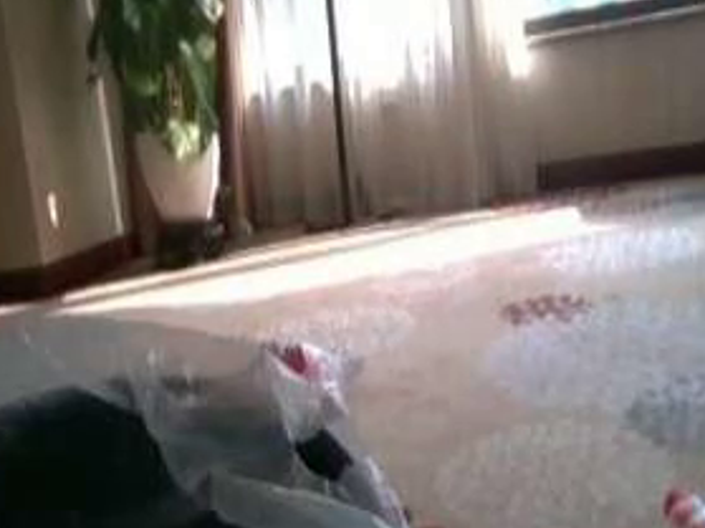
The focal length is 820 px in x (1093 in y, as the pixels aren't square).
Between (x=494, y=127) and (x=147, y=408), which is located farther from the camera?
(x=494, y=127)

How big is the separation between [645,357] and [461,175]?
197.9 cm

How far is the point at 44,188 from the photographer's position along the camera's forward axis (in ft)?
10.379

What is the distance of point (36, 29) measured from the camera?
10.418 feet

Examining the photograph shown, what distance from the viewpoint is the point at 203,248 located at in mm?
3247

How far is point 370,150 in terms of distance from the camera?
360.1cm

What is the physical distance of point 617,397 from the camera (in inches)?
53.74

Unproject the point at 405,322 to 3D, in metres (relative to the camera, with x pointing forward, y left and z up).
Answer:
(1.981, -0.126, -0.106)

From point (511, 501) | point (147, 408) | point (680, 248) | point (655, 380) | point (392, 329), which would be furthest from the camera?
point (680, 248)

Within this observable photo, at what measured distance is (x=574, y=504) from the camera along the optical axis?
1076 mm

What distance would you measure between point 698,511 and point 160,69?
2.504 metres

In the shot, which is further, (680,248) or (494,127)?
(494,127)

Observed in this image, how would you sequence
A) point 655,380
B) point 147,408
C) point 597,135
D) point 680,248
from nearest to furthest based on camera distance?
point 147,408 → point 655,380 → point 680,248 → point 597,135

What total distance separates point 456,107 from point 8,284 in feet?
6.102

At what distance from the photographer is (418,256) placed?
105.25 inches

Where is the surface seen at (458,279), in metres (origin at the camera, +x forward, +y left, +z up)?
(2.289, -0.292, -0.033)

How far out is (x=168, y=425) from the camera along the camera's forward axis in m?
0.226

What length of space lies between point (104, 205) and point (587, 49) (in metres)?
2.039

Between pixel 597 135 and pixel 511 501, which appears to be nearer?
pixel 511 501

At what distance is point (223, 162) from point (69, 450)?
3565 millimetres

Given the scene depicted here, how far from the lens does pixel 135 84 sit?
9.878ft

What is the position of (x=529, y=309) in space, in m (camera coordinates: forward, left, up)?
(1.898, -0.405, -0.080)

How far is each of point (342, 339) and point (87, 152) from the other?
1.870m
